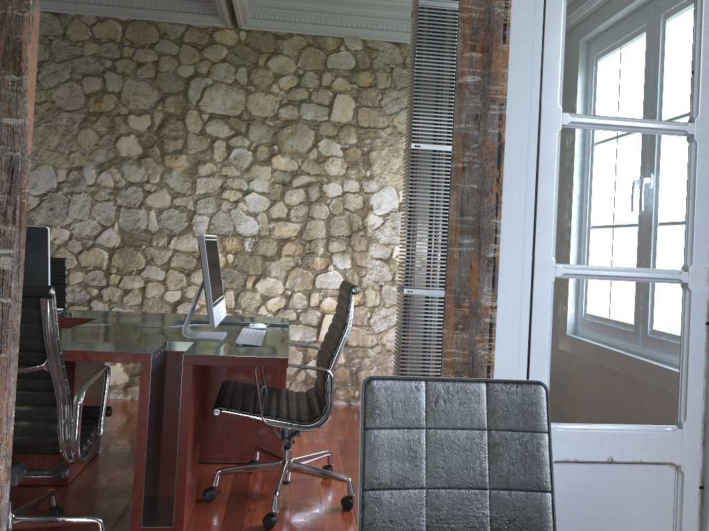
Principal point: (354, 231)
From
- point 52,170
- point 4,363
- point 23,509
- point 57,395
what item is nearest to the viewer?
point 4,363

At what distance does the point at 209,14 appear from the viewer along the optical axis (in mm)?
4520

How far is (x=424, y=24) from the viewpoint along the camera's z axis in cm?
168

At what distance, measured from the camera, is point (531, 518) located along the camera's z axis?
1317 millimetres

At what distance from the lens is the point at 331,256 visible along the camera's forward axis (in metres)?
4.62

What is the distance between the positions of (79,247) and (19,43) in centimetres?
304

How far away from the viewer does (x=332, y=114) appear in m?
4.65

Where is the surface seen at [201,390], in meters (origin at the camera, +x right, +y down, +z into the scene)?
(-0.69, 0.71, 2.75)

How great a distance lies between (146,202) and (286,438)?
2422 millimetres

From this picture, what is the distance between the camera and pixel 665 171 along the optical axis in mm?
1781

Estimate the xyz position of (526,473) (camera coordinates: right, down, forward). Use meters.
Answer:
(0.38, 0.53, 1.34)

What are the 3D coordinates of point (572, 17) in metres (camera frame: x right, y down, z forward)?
(0.63, -0.61, 1.76)

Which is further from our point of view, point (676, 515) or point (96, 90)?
point (96, 90)

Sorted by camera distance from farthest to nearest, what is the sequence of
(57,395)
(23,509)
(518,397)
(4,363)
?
(23,509)
(57,395)
(4,363)
(518,397)

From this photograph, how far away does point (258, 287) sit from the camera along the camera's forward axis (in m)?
4.55

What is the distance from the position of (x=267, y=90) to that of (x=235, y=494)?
2863 mm

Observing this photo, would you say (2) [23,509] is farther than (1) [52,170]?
No

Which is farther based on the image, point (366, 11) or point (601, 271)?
point (366, 11)

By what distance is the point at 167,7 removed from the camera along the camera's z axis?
14.7ft

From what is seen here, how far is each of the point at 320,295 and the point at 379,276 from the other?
1.54 ft

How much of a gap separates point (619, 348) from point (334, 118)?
128 inches

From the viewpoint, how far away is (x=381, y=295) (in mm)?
4661

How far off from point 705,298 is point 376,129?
3.18 metres
